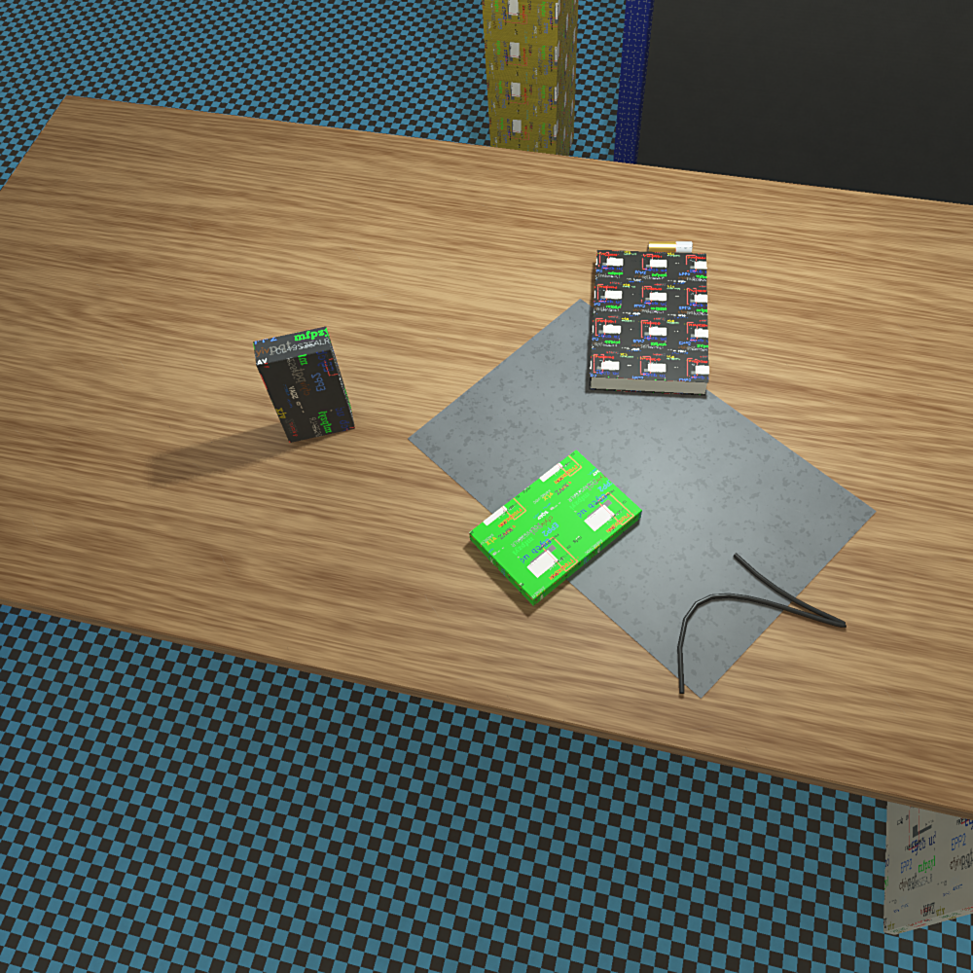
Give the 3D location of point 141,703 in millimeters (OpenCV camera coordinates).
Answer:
(-737, 465, 2012)

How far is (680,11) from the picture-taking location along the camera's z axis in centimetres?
205.2

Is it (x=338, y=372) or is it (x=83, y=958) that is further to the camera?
(x=83, y=958)

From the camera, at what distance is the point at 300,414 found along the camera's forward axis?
1.259m

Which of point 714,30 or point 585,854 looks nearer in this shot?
point 585,854

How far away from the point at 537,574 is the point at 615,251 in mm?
540

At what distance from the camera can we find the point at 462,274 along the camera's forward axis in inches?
56.99

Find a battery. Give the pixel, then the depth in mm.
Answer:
(669,246), 1432 mm

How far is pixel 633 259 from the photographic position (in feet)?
4.602

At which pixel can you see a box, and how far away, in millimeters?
[305,383], 1207 millimeters

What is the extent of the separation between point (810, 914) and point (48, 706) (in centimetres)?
159.6

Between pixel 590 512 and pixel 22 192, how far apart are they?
1.129 metres

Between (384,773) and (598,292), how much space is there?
108.4cm

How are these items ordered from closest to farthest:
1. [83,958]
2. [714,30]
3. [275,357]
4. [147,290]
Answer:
1. [275,357]
2. [147,290]
3. [83,958]
4. [714,30]

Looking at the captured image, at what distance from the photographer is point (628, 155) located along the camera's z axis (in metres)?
2.528

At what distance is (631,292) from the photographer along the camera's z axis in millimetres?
1371

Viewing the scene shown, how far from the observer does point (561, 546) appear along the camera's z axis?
1181 mm

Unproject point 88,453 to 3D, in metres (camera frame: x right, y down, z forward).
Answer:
(-0.558, -0.046, 1.317)

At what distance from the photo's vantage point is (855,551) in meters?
1.182
